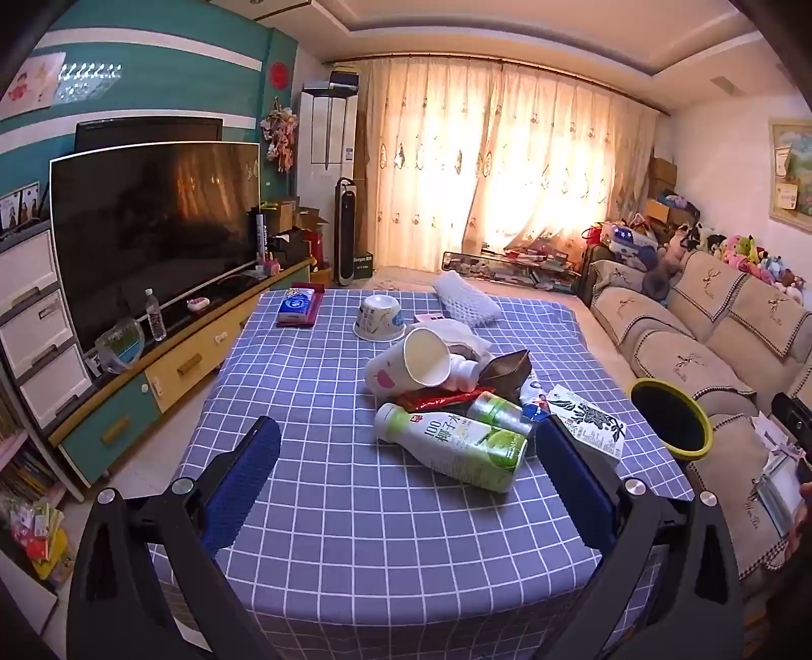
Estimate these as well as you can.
<question>Please tell me how long the tipped paper cup is.
[A] 0.014m
[B] 0.052m
[C] 0.102m
[D] 0.026m</question>
<answer>C</answer>
<question>depth from camera for the tipped paper cup
[A] 0.503m
[B] 0.212m
[C] 0.326m
[D] 0.777m</question>
<answer>C</answer>
<question>Would the tipped paper cup go between two walls 0.02m apart?
[A] No
[B] Yes</question>
<answer>A</answer>
<question>Next: the carton or the checked table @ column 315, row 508, which is closer to the camera?
[A] the checked table
[B] the carton</question>
<answer>A</answer>
<question>Let me know the depth of the red wrapper.
[A] 0.186m
[B] 0.327m</question>
<answer>B</answer>
